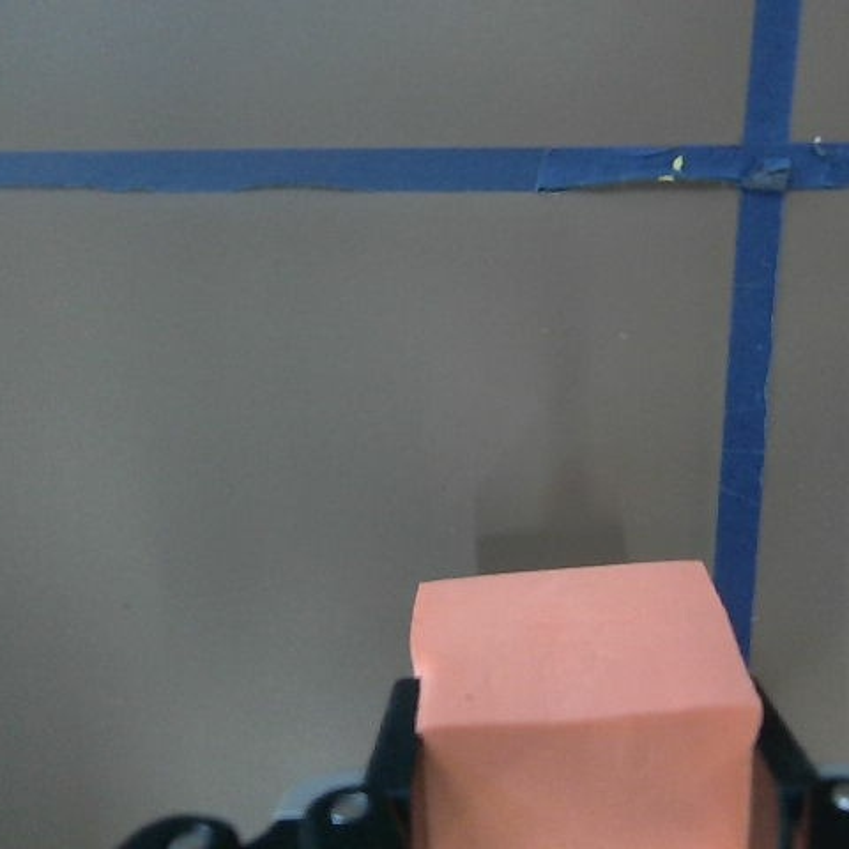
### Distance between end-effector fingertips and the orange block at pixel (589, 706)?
The distance separating the orange block at pixel (589, 706) from the fingertips is 27 millimeters.

